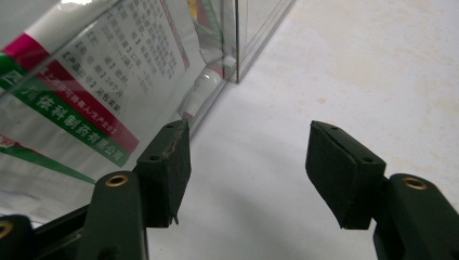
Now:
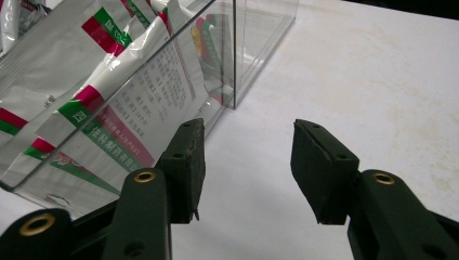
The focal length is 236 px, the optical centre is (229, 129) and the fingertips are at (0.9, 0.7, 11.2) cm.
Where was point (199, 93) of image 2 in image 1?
[194, 62]
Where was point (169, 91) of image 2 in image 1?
[152, 53]
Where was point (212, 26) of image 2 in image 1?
out of view
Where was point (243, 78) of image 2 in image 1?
[247, 48]
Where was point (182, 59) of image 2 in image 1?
[168, 11]
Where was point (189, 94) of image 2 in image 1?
[181, 61]
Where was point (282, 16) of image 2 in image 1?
out of view
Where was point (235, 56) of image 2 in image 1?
[237, 22]
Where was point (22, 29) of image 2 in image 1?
out of view
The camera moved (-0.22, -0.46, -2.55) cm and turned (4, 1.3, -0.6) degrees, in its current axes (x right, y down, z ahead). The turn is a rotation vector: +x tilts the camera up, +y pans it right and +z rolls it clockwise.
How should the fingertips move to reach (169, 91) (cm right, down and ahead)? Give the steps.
Same point in image 1: (152, 53)
Lens distortion: small
Corrected for the turn = (152, 53) rotated by (-4, -1.3, 0.6) degrees = (148, 70)
Disparity in x = 148 - 169 = -21 px
Pixels from centre = 148 - 229 = -81 px
Depth = (focal length * move right - pixels from centre * move ahead) / disparity = (236 * (-0.22) - (-81) * (-2.55)) / (-21) = (-51.92 - 206.55) / (-21) = -258.47 / (-21) = 12.3 cm
Right of the camera = (x - centre x) * depth / focal length = (169 - 229) * 12.3 / 236 = -3.1 cm
Down from the camera = (y - centre y) * depth / focal length = (91 - 129) * 12.3 / 236 = -2.0 cm
Offset = (right, down, depth) - fingertips = (-3.1, -2.0, 12.3) - (0.9, 0.7, 11.2) = (-4.0, -2.7, 1.1) cm
Between the fingers? no
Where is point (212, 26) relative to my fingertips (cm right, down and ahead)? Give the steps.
Same point in image 1: out of view, so can't triangulate
Depth by eye ~ 15.5 cm
Right of the camera = (x - centre x) * depth / focal length = (212 - 229) * 15.5 / 236 = -1.1 cm
Down from the camera = (y - centre y) * depth / focal length = (26 - 129) * 15.5 / 236 = -6.8 cm
Offset = (right, down, depth) - fingertips = (-1.1, -6.8, 15.5) - (0.9, 0.7, 11.2) = (-2.0, -7.5, 4.3) cm
Between the fingers? no
